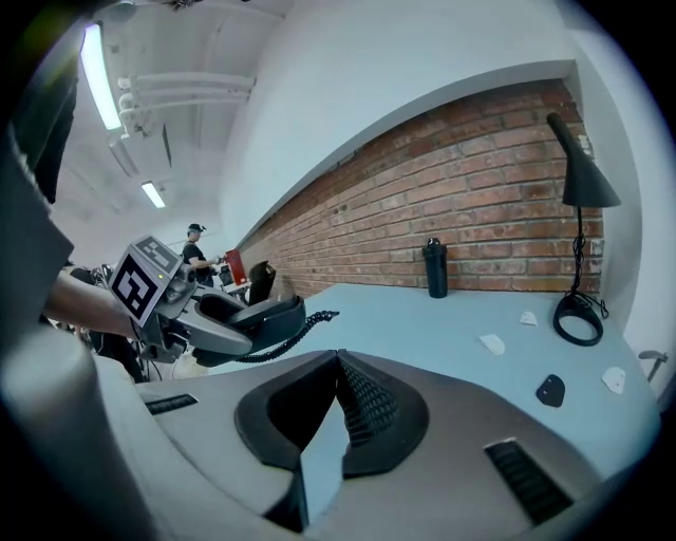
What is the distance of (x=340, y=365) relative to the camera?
96 mm

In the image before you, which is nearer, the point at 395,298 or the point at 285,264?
the point at 395,298

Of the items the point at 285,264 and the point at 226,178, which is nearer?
the point at 285,264

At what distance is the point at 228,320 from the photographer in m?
0.189

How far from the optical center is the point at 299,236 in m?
1.242

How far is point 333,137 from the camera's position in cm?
57.1

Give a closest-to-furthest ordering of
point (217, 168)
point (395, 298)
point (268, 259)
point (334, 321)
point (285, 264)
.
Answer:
point (334, 321), point (395, 298), point (285, 264), point (268, 259), point (217, 168)

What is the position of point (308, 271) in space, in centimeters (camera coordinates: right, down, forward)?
(-23.5, -0.3, 128.8)

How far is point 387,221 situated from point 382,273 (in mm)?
252

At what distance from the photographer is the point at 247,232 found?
190.7 centimetres

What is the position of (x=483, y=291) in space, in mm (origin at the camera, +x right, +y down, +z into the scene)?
(526, 71, 458)

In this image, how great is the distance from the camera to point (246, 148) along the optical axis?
4.262 feet

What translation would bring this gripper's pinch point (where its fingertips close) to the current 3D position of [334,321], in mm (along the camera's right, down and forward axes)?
(-5, 129, 454)

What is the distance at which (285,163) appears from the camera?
87.4 centimetres

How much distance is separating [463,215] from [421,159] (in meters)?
0.256

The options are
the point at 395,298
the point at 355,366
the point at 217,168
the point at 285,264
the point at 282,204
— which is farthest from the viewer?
the point at 217,168

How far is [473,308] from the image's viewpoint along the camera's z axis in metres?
0.394

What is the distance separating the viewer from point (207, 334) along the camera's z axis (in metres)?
0.146

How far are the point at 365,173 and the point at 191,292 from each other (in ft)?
2.523

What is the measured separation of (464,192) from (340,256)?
700 mm

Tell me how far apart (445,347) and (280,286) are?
1875 mm

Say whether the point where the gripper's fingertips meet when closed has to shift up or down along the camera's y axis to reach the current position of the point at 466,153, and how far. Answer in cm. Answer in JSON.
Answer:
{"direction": "up", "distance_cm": 44.4}

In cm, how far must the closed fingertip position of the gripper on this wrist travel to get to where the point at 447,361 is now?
31.0

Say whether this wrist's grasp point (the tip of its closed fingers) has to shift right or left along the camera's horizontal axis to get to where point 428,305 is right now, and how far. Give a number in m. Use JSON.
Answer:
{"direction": "right", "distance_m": 0.316}

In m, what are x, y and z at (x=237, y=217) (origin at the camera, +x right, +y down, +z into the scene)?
(-1.540, -0.833, 2.143)

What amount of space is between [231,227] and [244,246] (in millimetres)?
439

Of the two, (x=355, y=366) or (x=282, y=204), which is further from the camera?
(x=282, y=204)
